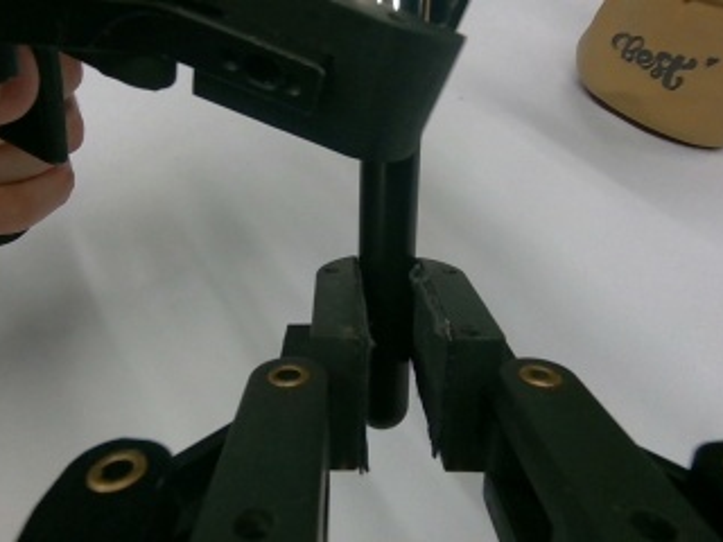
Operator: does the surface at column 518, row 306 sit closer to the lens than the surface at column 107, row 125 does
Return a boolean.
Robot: true
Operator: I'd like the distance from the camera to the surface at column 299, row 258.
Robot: The estimated depth of the surface at column 299, row 258 from the camera is 0.195 m.
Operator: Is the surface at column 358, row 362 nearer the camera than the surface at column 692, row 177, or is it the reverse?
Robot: Checking the surface at column 358, row 362 against the surface at column 692, row 177, the one with less depth is the surface at column 358, row 362.
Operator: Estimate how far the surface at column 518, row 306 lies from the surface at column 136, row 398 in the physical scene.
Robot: The distance of the surface at column 136, row 398 from the surface at column 518, row 306 is about 0.137 m.
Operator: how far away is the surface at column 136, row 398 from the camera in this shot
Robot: The distance between the lens and the surface at column 136, row 398 is 0.169 m.
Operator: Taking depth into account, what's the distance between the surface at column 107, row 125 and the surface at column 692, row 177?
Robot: As the crow flies, the surface at column 107, row 125 to the surface at column 692, row 177 is 0.277 m.
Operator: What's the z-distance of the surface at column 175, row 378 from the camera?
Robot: From the viewpoint of this photo, the surface at column 175, row 378 is 0.172 m away.
